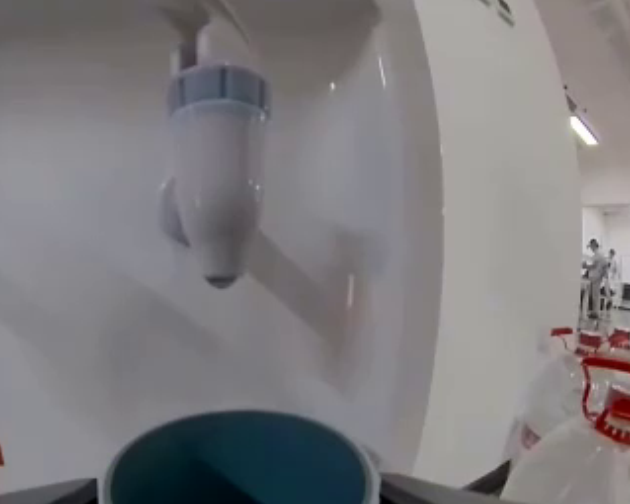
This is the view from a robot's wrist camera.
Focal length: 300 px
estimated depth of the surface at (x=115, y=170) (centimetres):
9
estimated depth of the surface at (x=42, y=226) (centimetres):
8
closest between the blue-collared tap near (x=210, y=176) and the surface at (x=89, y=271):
blue-collared tap near (x=210, y=176)
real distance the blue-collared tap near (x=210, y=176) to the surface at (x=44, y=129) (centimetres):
8
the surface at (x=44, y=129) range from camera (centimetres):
8
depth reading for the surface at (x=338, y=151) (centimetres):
13
